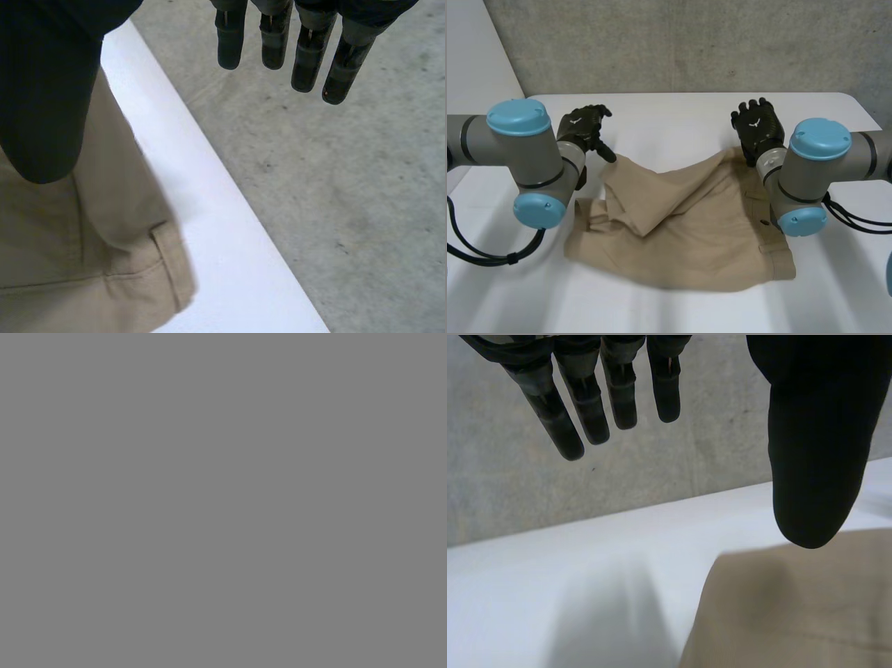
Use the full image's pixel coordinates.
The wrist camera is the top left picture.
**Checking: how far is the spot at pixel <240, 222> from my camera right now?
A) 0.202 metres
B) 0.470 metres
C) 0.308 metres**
B

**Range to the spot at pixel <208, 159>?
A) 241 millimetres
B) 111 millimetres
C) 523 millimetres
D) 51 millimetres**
C

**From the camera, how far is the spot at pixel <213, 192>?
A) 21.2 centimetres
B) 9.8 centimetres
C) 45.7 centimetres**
C

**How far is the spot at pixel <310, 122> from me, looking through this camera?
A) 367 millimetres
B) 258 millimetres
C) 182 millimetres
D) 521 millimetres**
D

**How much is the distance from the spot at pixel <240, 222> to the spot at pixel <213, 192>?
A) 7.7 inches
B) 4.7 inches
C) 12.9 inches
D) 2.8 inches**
D

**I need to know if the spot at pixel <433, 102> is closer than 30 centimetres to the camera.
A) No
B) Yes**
A

